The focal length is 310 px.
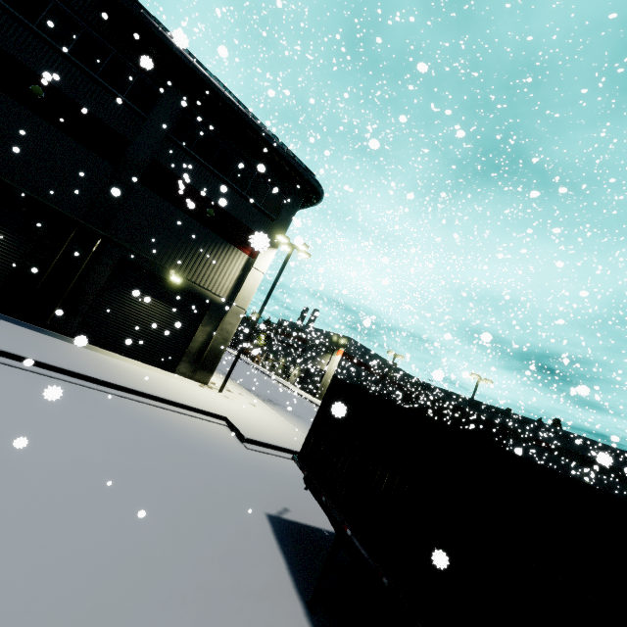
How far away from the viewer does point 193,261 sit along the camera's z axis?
1714 cm

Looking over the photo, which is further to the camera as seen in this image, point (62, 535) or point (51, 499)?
point (51, 499)

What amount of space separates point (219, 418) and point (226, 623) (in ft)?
31.1

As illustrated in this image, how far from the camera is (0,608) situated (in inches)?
124

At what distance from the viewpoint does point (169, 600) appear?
4121mm

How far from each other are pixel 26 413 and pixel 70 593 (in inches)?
195

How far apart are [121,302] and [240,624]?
49.6 ft

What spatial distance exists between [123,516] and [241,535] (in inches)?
88.2

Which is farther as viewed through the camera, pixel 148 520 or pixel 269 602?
pixel 148 520

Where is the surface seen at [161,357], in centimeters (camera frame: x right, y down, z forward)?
(-829, 237, 1706)

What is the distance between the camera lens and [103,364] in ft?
40.9

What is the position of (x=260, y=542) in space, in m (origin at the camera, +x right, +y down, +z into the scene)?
(-1.07, 4.59, 6.29)

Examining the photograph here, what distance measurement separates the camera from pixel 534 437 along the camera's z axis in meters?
45.7

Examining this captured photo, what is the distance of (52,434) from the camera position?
21.7 ft

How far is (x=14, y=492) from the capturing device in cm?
468

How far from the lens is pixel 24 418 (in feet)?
22.0

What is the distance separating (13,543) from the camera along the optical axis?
389 centimetres

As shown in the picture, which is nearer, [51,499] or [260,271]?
[51,499]

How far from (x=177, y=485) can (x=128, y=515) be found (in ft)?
5.49

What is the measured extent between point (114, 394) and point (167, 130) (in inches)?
503

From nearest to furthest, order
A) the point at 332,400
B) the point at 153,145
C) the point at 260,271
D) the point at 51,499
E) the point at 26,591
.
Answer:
1. the point at 26,591
2. the point at 51,499
3. the point at 332,400
4. the point at 153,145
5. the point at 260,271

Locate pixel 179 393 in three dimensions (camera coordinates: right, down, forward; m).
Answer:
(-5.81, 3.47, 13.62)

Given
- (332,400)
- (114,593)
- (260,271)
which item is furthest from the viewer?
(260,271)
